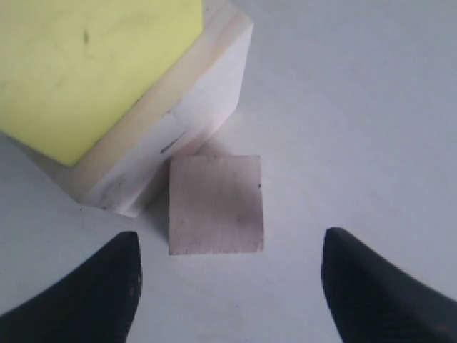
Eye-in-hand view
> If this image were mirrored top-to-bottom, would the yellow cube at column 80, row 60 then be to the right or left of the small pale wood cube at column 216, row 212?
left
> If pixels are streamed from the bottom row upward, does the small pale wood cube at column 216, row 212 arrive after the yellow cube at column 80, row 60?
no
> A rangefinder aimed at the yellow cube at column 80, row 60 accidentally measured the small pale wood cube at column 216, row 212 instead. Is the resulting reading for the yellow cube at column 80, row 60 too low or too high?
too high
> If the image were wrongly displayed as its mirror image, which way would one look from the yellow cube at column 80, row 60 to find the small pale wood cube at column 216, row 212, left or right?
left
